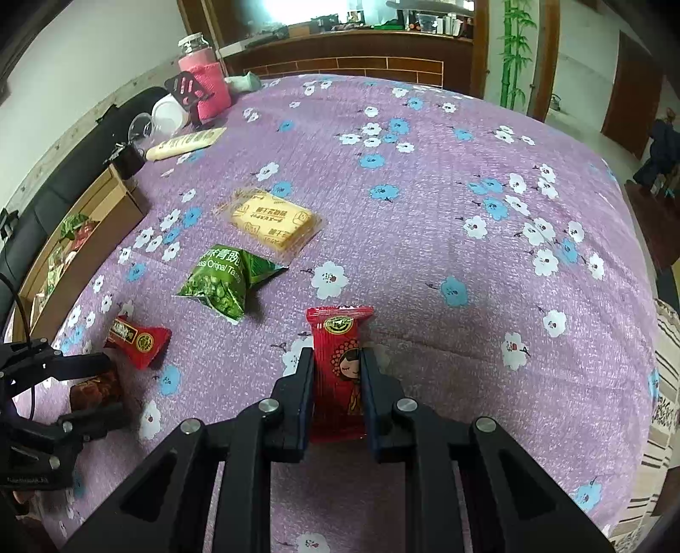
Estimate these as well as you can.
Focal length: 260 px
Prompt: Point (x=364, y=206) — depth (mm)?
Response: roughly 184 millimeters

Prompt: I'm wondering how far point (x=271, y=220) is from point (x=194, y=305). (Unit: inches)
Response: roughly 3.1 inches

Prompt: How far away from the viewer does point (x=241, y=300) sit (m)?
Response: roughly 0.135 meters

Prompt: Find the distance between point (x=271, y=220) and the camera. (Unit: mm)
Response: roughly 174 millimeters

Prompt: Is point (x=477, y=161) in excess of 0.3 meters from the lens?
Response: no

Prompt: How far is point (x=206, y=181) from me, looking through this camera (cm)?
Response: roughly 23.9 centimeters

